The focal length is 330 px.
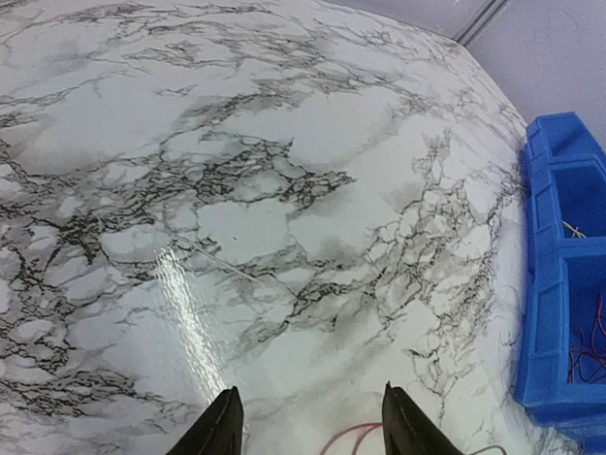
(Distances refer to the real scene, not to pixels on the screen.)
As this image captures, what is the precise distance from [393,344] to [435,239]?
105mm

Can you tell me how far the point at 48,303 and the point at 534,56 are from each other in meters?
0.869

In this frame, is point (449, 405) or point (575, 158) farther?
point (575, 158)

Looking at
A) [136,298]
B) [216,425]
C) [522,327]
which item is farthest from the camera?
[522,327]

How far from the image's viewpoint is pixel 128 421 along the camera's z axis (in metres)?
0.122

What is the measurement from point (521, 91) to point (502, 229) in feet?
1.640

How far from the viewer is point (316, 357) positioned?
175mm

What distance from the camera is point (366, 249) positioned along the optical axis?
0.737 ft

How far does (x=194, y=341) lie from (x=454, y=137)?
14.07 inches

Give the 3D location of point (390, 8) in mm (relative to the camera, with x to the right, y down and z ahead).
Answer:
(162, -414, 508)

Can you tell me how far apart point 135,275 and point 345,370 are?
129 mm

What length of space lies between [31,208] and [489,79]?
77.1cm

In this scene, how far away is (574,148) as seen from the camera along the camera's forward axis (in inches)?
16.19

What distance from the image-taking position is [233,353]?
0.522 ft

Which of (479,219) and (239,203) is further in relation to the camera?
(479,219)

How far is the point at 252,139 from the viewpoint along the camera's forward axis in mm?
231

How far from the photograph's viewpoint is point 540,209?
316 millimetres

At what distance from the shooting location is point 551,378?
178mm

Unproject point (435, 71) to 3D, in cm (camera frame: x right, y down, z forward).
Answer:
(20.7, -24.6, 44.6)

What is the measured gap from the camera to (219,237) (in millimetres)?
187

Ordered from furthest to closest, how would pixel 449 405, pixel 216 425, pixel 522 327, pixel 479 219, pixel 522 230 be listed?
pixel 522 230
pixel 479 219
pixel 522 327
pixel 449 405
pixel 216 425

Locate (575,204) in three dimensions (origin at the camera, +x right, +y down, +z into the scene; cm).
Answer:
(36.9, -3.4, 33.7)

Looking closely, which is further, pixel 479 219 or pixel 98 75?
pixel 479 219
